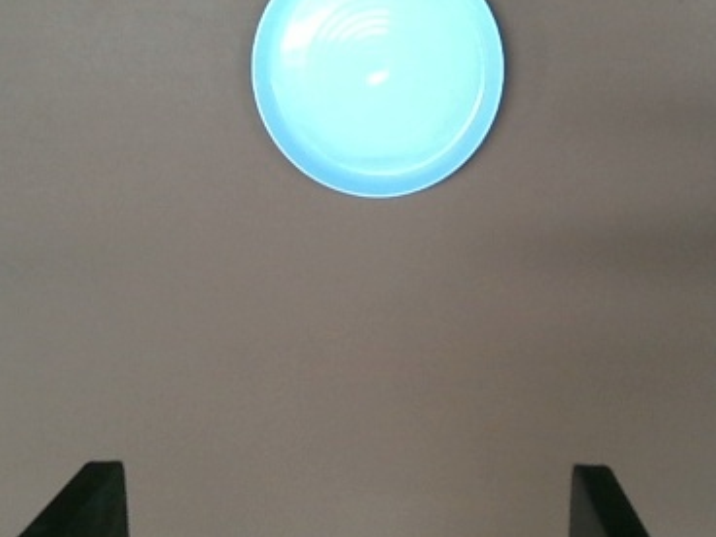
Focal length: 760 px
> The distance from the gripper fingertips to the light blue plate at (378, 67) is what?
~17.3 in.
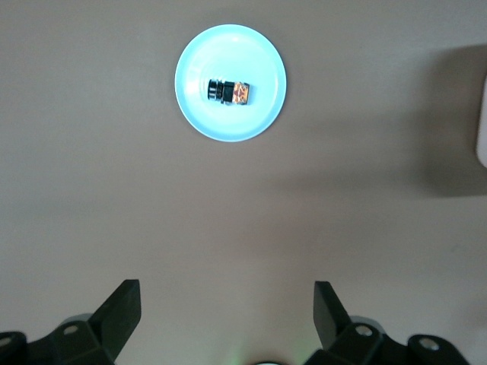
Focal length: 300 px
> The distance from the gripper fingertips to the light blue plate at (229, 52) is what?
~16.9 in.
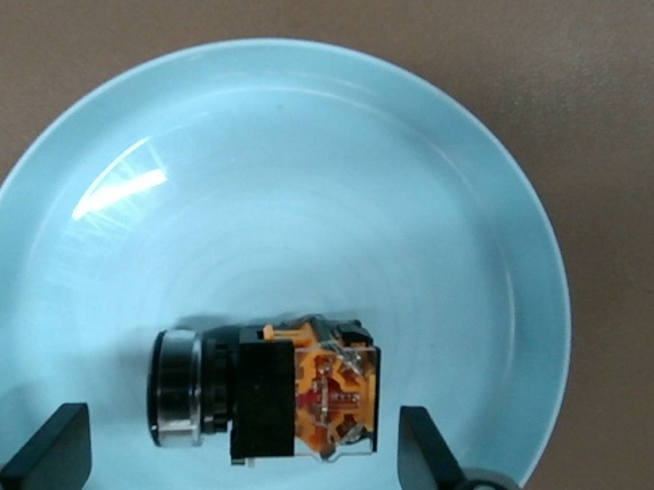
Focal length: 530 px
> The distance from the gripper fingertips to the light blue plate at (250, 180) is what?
~3.2 in.
